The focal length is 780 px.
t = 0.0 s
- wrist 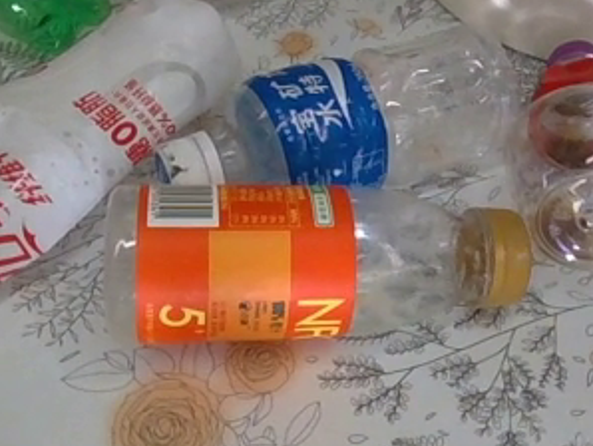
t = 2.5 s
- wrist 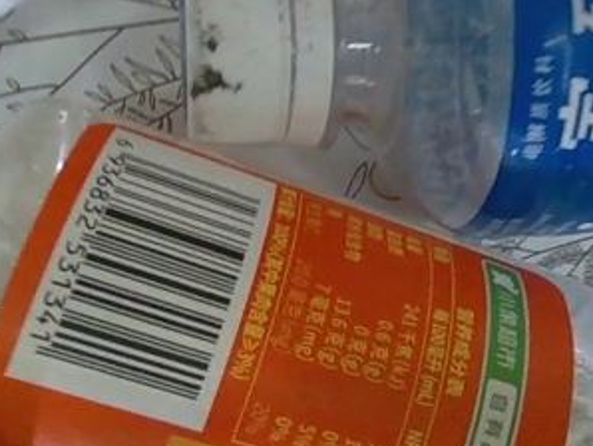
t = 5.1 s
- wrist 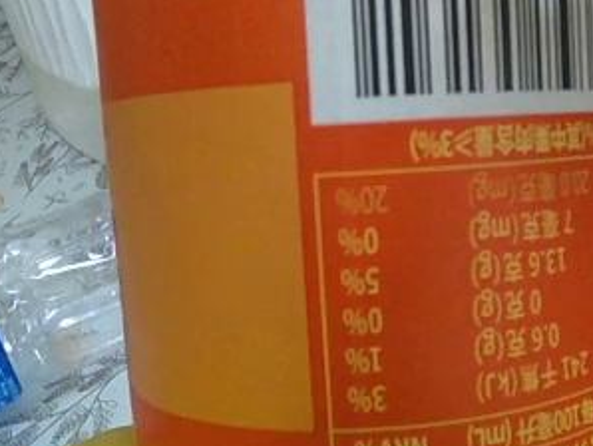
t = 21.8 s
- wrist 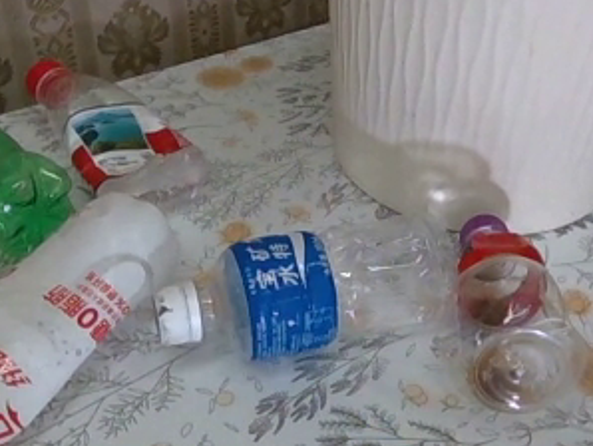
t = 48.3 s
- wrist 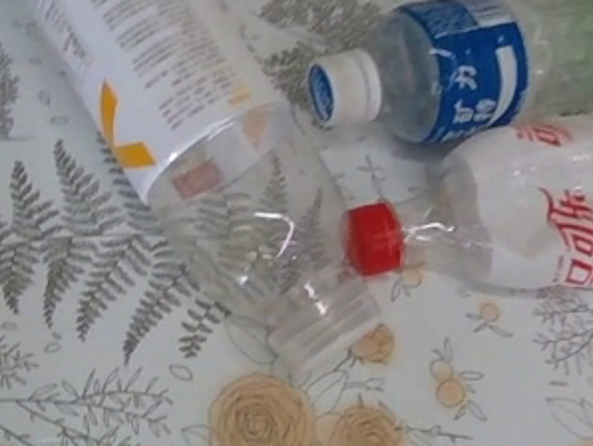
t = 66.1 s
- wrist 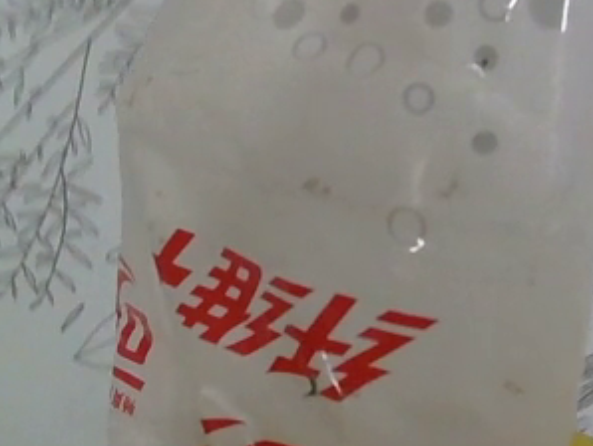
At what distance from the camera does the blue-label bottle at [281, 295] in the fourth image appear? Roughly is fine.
Around 39 centimetres.

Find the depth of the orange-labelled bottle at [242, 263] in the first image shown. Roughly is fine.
Estimated at 27 centimetres.

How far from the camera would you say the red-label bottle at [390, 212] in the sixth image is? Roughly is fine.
It's 6 centimetres away.

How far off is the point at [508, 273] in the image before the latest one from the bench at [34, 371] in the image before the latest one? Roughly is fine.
19 centimetres or so.

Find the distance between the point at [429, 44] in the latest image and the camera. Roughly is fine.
6 centimetres.

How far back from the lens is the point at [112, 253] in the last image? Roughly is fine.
Maybe 19 centimetres.

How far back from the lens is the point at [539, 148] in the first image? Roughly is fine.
Around 36 centimetres.

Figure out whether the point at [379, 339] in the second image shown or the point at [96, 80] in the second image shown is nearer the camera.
The point at [379, 339] in the second image shown is the nearer one.

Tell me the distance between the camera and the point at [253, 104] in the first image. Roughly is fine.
It's 32 centimetres away.

